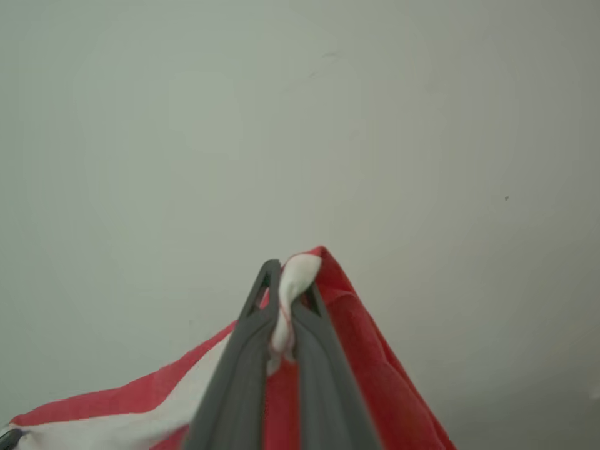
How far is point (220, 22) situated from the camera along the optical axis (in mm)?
421

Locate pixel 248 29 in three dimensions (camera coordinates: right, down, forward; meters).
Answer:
(-0.071, -0.271, 0.419)

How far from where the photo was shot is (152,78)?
0.43m

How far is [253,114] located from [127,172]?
208 mm

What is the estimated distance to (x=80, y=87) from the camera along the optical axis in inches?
17.18

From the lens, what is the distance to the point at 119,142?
44.3 centimetres

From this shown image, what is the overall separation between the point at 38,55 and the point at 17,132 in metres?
0.12

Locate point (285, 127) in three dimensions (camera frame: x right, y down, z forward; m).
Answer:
(-0.020, -0.136, 0.433)

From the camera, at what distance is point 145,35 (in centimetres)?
42.8

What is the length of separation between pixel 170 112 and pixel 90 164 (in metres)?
0.15

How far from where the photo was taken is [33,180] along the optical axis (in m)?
0.45

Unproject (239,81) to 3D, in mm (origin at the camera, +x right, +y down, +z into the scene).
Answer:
(-85, -200, 425)

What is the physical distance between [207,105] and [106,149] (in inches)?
6.62

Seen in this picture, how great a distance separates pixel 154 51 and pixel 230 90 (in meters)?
0.13

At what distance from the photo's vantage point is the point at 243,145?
440 millimetres

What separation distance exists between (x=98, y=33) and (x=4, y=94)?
0.590 feet

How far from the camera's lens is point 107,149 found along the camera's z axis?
444mm

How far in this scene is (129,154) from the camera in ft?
1.46
